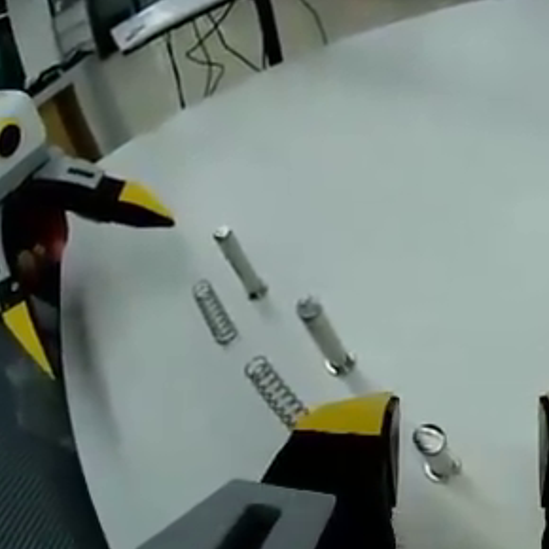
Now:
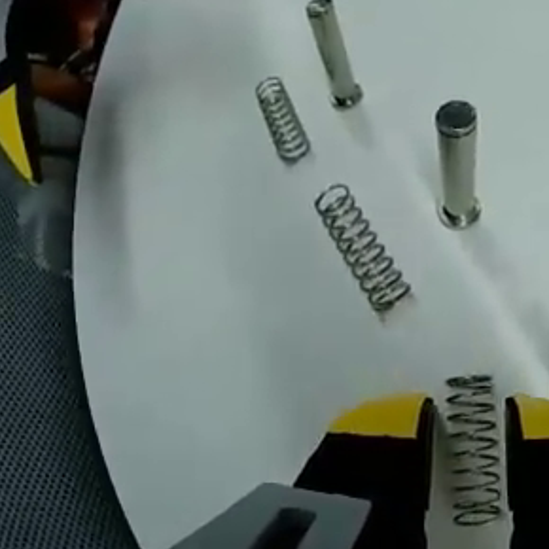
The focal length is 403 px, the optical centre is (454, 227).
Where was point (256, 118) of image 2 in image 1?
[195, 314]
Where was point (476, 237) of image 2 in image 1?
[354, 379]
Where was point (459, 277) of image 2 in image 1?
hidden
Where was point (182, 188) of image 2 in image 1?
[152, 369]
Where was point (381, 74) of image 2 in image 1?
[278, 270]
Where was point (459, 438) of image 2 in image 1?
hidden
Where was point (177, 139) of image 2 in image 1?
[140, 331]
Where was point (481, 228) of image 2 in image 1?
[356, 372]
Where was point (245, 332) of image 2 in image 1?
[213, 463]
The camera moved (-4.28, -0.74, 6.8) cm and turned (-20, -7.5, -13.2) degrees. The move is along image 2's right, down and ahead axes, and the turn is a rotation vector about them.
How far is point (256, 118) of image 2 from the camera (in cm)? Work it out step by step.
Same point in image 1: (195, 314)
Lens distortion: too large to triangulate
Estimated depth ~ 18.7 cm
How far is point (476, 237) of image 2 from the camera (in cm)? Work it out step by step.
Same point in image 1: (354, 379)
Lens distortion: too large to triangulate
Estimated depth ~ 15.3 cm
